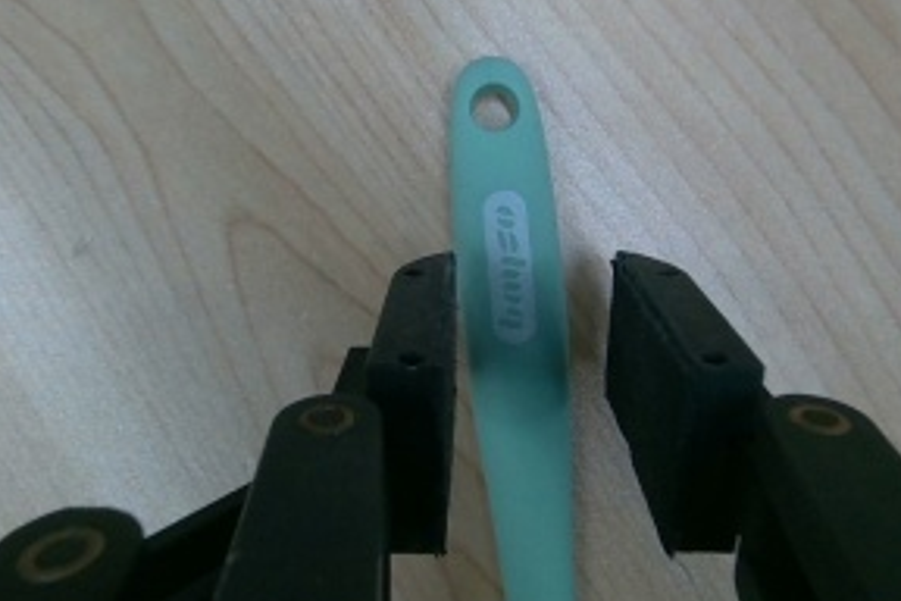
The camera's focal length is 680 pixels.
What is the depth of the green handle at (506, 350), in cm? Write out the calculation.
Physical span ≈ 1.4 cm
Edges: (472, 353), (568, 345)
Span in the image = √((568 − 472)² + (353 − 345)²) = 96 px
Depth = focal length × physical span ÷ span in the image = 680 × 1.4 ÷ 96 = 9.9 cm
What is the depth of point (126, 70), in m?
0.118
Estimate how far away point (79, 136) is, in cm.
11.8
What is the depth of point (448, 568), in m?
0.122
